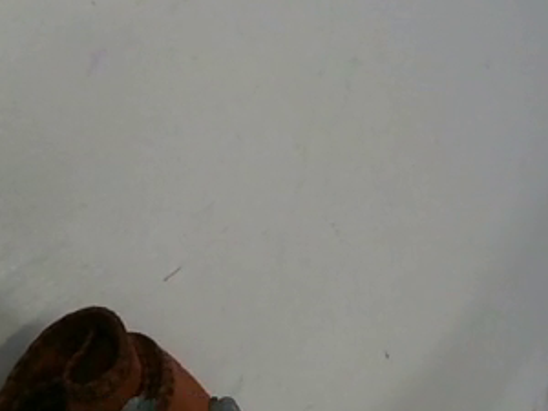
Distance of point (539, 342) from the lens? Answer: 48.3 centimetres
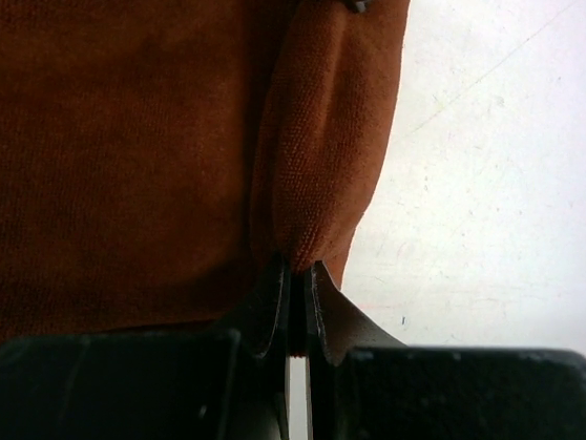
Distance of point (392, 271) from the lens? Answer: 21.4 centimetres
